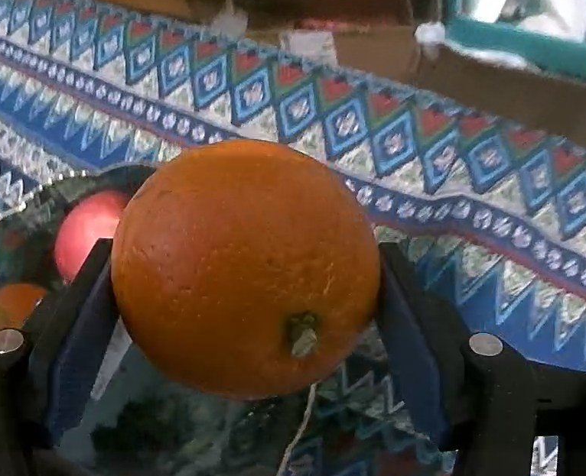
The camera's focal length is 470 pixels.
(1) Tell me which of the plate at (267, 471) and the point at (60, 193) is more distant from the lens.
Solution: The point at (60, 193).
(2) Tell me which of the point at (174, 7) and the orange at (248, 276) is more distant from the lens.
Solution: The point at (174, 7).
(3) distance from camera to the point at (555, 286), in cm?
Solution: Approximately 25.2 centimeters.
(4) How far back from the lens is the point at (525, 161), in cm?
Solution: Estimated at 26.2 centimeters.
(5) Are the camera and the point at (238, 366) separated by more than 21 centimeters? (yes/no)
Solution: no
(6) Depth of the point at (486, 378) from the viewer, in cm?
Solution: I'd estimate 7.3 centimeters.
